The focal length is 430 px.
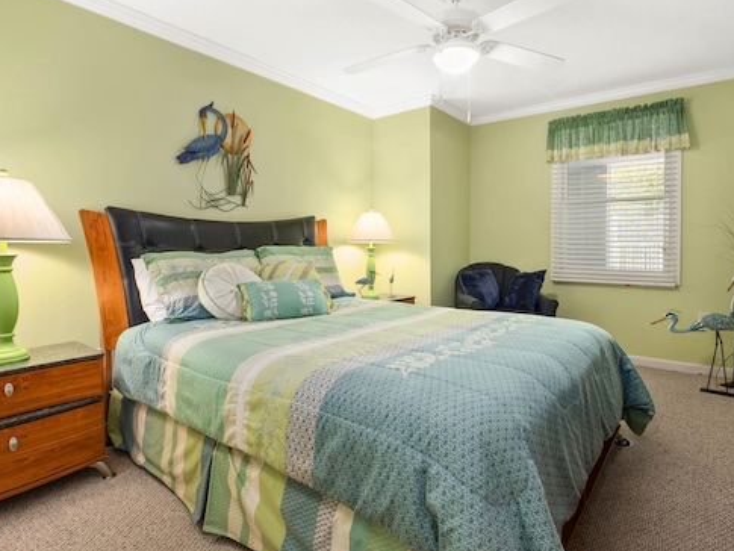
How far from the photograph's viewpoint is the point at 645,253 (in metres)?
3.78

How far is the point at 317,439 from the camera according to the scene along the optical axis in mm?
1323

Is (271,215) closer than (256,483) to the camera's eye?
No

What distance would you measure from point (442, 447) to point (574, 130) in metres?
3.96

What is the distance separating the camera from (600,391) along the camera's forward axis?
1.77 metres

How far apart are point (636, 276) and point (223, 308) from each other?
3.60m

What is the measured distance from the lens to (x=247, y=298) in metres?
2.51

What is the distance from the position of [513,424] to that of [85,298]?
2562 mm

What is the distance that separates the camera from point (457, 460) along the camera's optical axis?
1.03 meters

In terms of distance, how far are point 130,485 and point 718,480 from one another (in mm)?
2880

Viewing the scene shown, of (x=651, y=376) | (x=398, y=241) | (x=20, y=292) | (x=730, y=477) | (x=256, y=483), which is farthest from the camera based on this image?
(x=398, y=241)

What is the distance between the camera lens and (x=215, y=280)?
254 centimetres

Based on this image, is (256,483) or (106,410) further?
(106,410)

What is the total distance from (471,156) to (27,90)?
3.88m

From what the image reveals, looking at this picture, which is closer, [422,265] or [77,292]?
[77,292]

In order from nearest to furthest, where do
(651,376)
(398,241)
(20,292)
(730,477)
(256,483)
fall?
(256,483), (730,477), (20,292), (651,376), (398,241)

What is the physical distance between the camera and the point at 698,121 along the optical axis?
11.4ft

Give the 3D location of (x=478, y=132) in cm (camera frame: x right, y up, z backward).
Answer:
(129, 163, -474)

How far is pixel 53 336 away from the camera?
8.37 ft

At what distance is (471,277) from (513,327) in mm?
2237

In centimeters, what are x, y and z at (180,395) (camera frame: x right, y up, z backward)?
(-78, -51, -189)

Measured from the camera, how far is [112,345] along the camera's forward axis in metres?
2.64

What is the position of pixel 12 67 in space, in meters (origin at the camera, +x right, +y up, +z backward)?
(-1.83, 1.09, -2.36)
